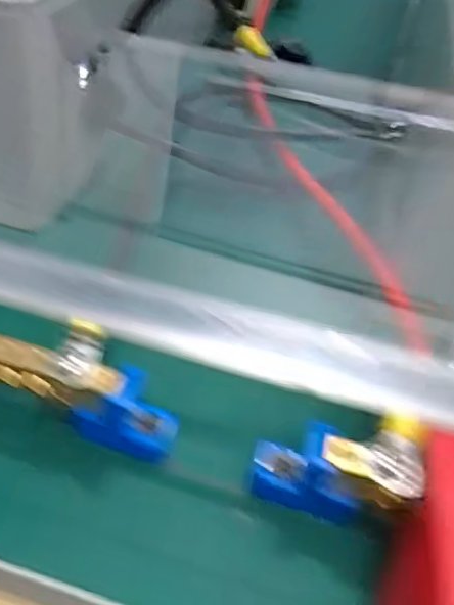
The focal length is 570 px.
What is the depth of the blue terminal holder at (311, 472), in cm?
13.9
